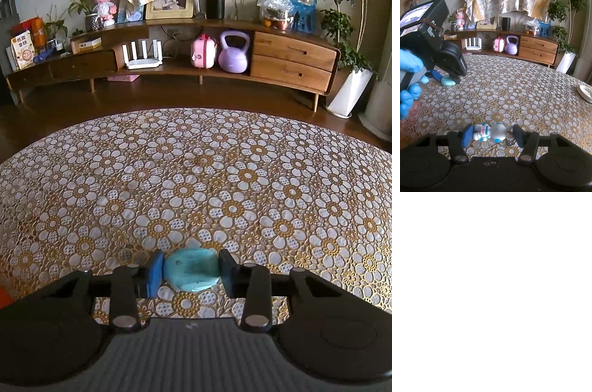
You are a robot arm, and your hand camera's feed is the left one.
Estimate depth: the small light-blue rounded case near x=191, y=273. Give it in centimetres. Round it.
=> 14 centimetres
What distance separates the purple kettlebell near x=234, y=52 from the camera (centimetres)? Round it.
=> 109 centimetres
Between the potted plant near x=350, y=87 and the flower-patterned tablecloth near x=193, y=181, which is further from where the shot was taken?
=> The potted plant
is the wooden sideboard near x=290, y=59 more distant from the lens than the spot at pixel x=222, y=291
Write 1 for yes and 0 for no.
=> 1
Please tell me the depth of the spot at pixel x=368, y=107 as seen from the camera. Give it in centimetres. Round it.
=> 118 centimetres
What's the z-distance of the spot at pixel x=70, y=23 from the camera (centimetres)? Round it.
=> 120 centimetres
